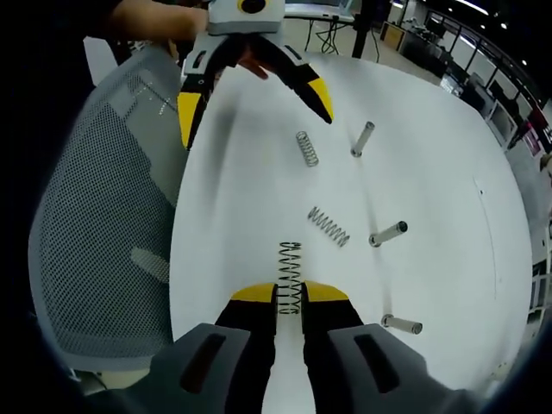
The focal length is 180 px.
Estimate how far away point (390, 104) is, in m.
0.305
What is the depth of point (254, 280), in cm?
17.0
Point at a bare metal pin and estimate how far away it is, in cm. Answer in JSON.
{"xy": [368, 128], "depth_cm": 18.9}
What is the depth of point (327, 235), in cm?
19.1
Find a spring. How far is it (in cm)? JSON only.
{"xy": [316, 216], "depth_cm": 19.9}
